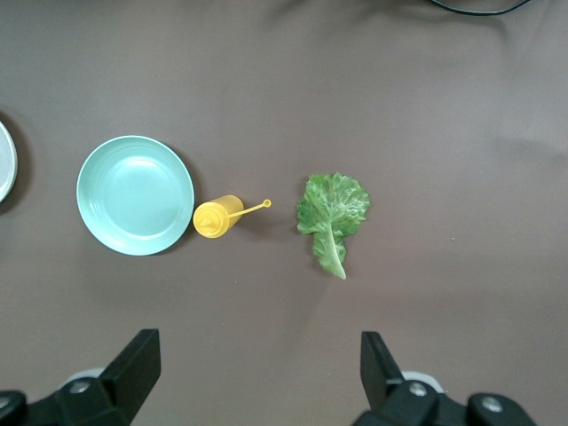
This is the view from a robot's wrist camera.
For the mint green plate, the width is 197 mm.
Of the yellow squeeze bottle and the mint green plate, the one in front from the camera's view is the yellow squeeze bottle.
